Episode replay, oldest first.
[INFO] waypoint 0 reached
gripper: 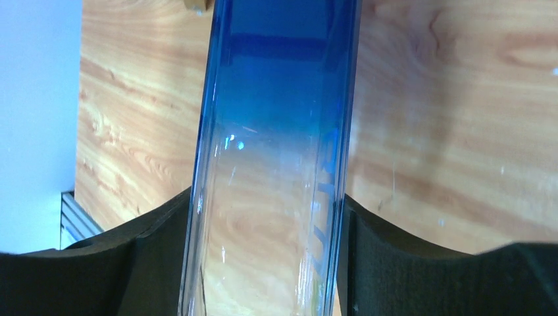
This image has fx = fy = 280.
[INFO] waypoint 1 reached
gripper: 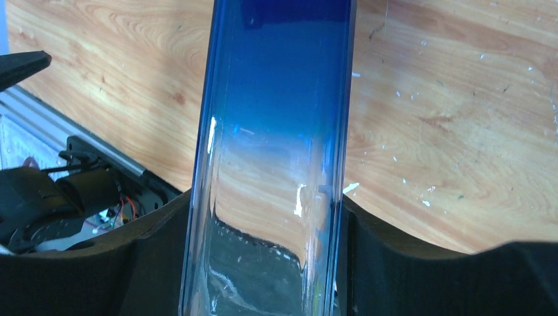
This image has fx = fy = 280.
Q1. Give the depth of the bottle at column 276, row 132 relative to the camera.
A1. ~113 mm.

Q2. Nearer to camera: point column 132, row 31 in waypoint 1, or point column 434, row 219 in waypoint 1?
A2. Point column 434, row 219 in waypoint 1.

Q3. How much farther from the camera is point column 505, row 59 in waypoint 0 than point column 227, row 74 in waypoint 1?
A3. 41 mm.

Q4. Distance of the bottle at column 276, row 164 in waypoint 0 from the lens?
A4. ~118 mm.

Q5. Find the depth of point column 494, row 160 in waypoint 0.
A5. ~163 mm.

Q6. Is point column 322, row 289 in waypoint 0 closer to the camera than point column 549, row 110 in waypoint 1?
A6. Yes.

